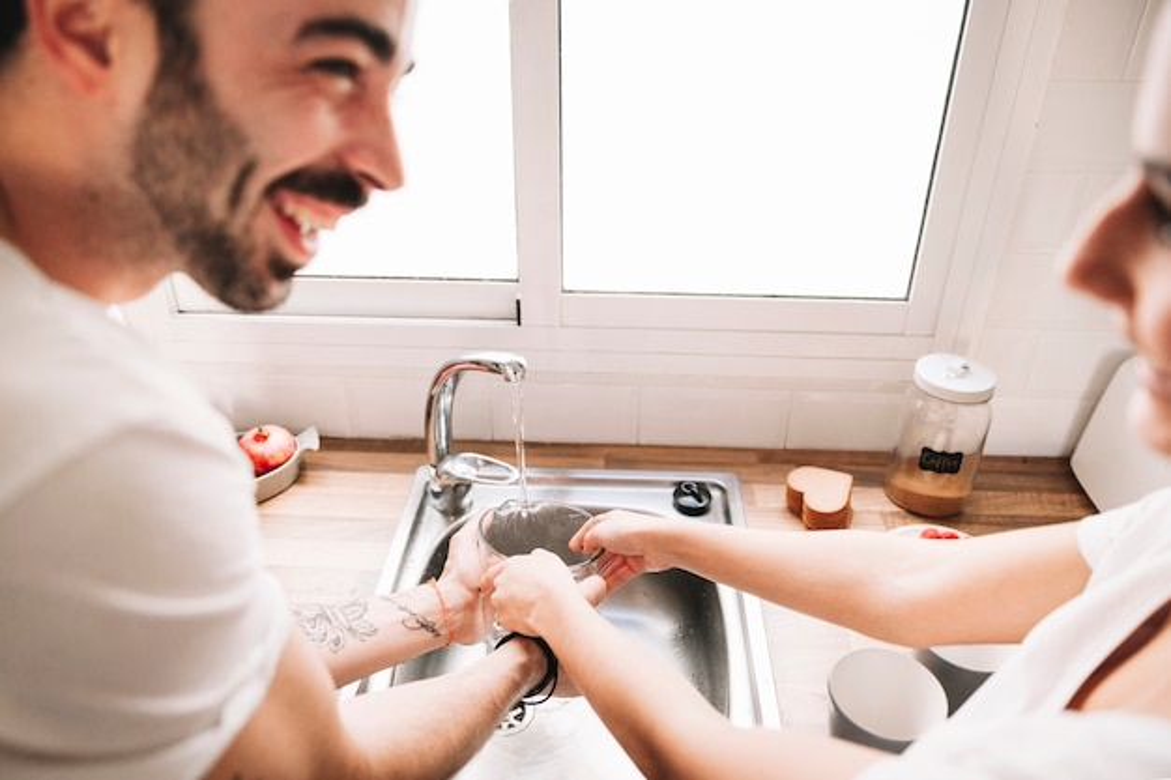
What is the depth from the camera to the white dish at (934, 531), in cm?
96.0
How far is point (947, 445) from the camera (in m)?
1.114
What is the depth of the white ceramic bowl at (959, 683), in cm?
81.2
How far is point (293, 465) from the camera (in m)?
1.172
